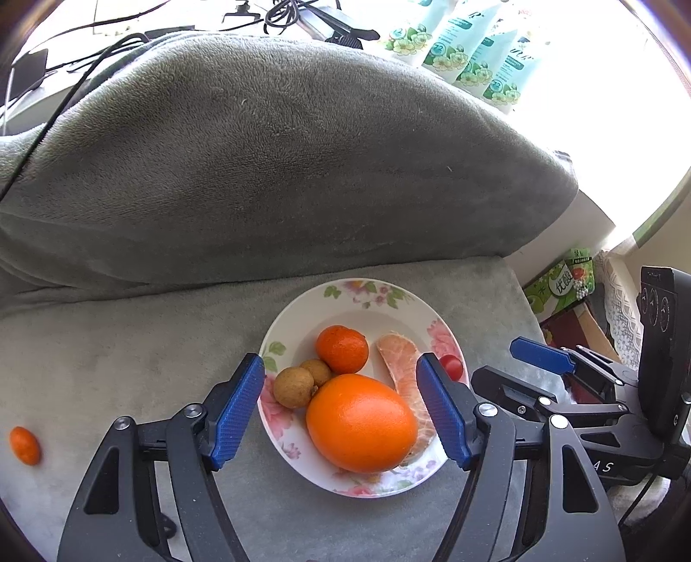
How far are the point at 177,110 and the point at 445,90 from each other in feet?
0.514

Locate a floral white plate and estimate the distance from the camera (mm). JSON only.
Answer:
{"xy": [367, 298], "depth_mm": 235}

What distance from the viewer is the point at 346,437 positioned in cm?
13.8

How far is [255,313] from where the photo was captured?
22.1 cm

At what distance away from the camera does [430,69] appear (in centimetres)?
25.5

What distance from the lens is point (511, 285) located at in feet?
1.149

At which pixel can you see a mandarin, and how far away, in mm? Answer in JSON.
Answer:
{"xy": [342, 349], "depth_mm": 185}

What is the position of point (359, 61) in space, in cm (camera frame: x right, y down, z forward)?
(1.0, -12.0, 10.4)

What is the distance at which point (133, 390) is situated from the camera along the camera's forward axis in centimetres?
15.1

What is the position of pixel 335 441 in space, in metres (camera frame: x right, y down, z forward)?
(-0.003, 0.092, 0.139)

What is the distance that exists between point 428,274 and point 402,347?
0.121 metres

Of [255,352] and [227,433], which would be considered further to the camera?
[255,352]

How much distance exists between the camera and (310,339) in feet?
0.686

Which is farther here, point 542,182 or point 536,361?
point 542,182

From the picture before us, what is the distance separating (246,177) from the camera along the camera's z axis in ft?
0.414

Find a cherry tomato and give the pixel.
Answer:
[452, 366]

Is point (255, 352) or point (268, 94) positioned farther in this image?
point (255, 352)

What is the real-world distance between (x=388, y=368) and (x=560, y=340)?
0.693m

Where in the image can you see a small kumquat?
(25, 445)

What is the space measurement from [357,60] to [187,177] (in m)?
0.108

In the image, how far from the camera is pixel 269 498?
5.73 inches

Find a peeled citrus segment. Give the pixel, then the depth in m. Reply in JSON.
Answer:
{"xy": [400, 363], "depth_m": 0.210}
